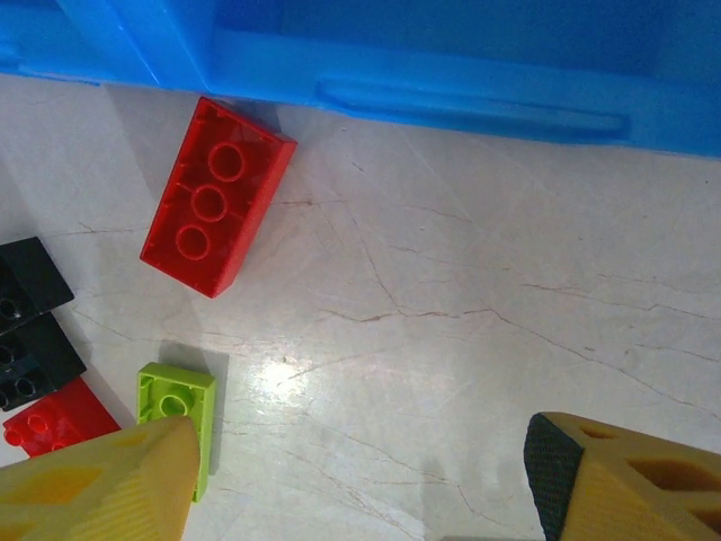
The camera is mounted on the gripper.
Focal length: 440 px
Which half of the picture (right or left) would you mask so that the lime-green lego seen at (171, 391) disappears? Format: JSON
=> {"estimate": "left"}
If this photo were mirrored side-to-side, on which side of centre would the lime-green lego seen at (171, 391) be: left or right? Format: JSON
=> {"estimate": "right"}
